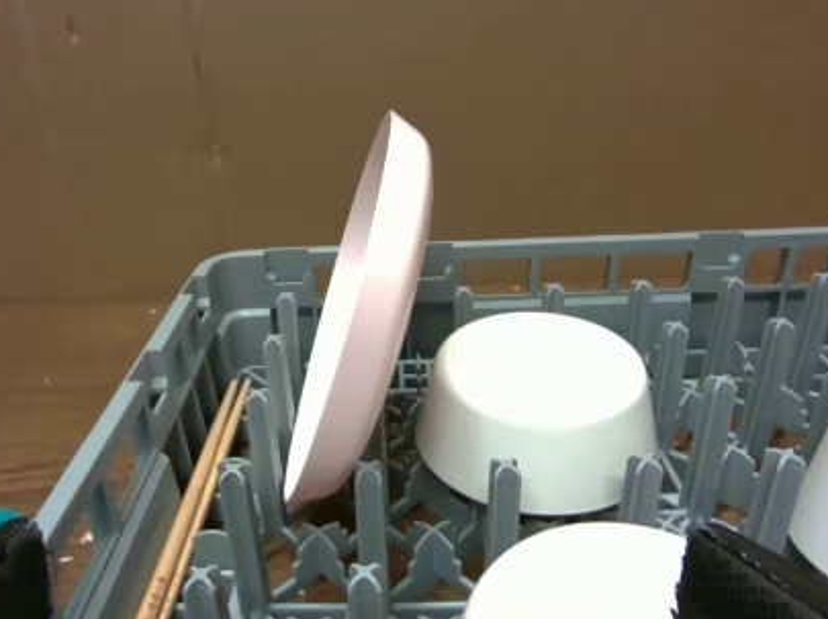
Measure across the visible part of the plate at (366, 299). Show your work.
Physical size ≈ 15.1 cm
Edge pixels: (319, 498), (412, 127)
Size in the image = √((412 − 319)² + (498 − 127)²) = 382 px
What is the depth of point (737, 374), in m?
0.438
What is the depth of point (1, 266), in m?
0.634
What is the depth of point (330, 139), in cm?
57.3
